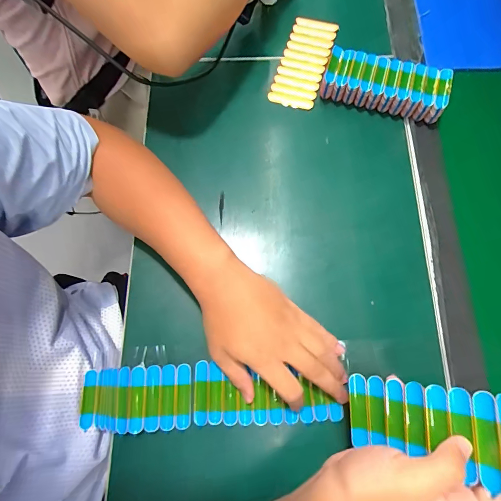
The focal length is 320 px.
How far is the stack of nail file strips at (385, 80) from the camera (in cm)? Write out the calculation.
Edge pixels: (323, 72), (449, 99)
Physical span ~ 16.9 cm
Span in pixels = sqrt((449 - 323)**2 + (99 - 72)**2) = 129 px
Depth = focal length * physical span / span in pixels = 320 * 16.9 / 129 = 41.9 cm
